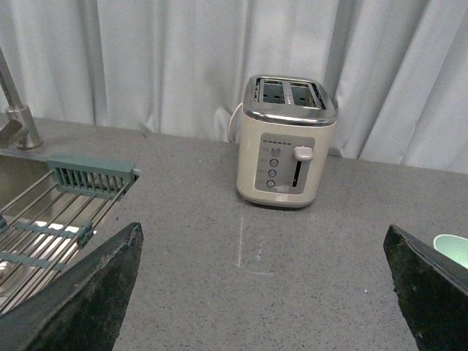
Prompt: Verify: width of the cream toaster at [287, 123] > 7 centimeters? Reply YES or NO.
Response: YES

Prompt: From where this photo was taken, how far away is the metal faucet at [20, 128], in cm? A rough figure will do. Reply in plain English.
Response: 64 centimeters or so.

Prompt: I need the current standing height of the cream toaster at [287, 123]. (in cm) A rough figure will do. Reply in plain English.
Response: Its top is 19 centimeters up.

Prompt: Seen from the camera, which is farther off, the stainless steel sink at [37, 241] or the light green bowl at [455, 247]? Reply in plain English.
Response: The stainless steel sink is the more distant one.

